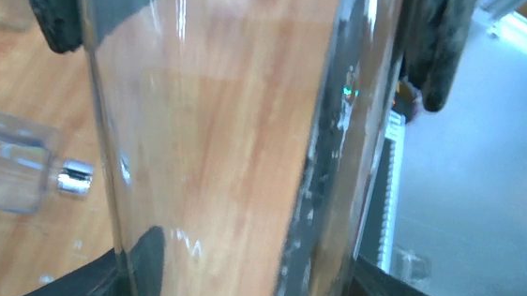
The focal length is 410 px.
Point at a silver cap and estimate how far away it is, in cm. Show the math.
Pixel: (73, 181)
Edges: (59, 172), (91, 182)
Size in the image = √((91 − 59)² + (182 − 172)²) = 34 px
Actual size ≈ 2.6 cm
Distance from the camera = focal length × actual size ÷ size in the image = 410 × 2.6 ÷ 34 = 31.4 cm
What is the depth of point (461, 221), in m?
0.571
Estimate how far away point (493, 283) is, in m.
0.555
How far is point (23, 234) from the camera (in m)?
0.377
